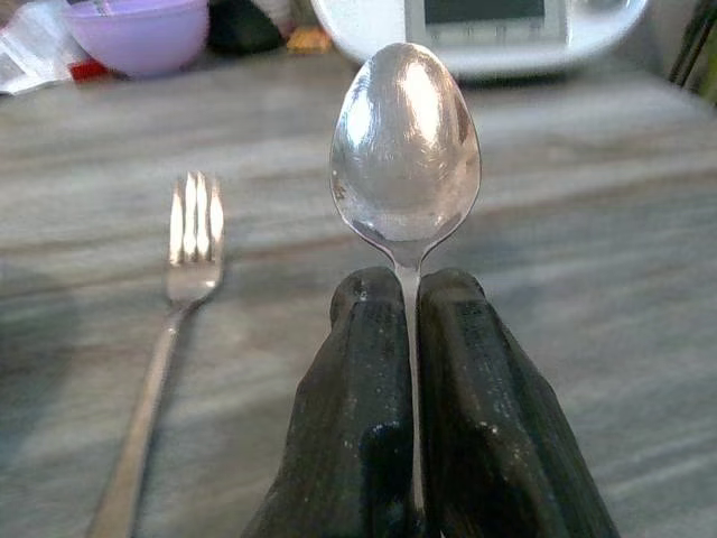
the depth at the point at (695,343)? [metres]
0.149
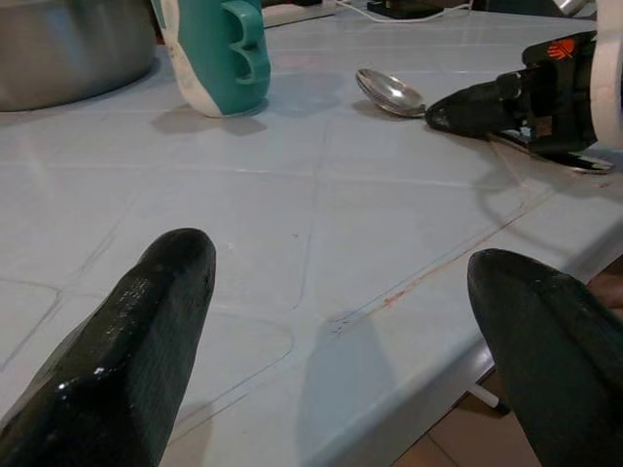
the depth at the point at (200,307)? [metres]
0.092
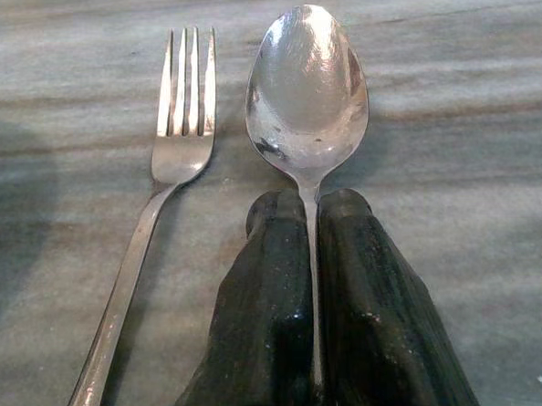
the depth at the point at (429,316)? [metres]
0.063
